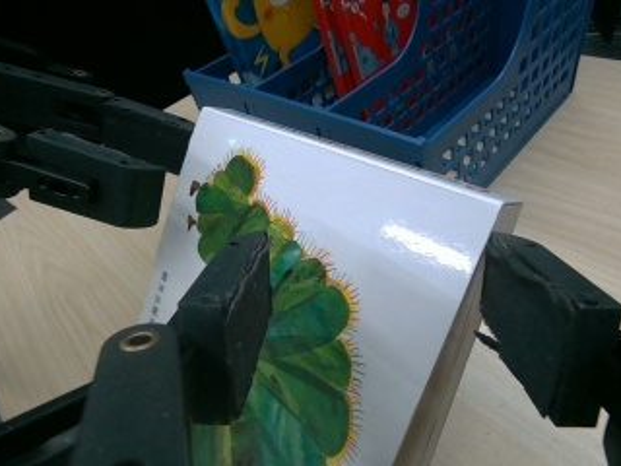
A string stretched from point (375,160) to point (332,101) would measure 32 cm.
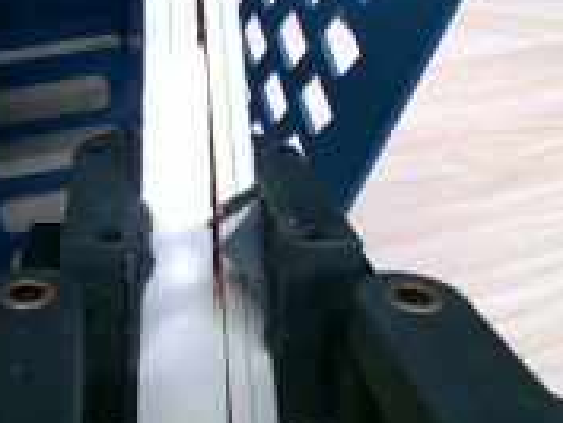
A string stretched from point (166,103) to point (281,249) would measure 3 cm.
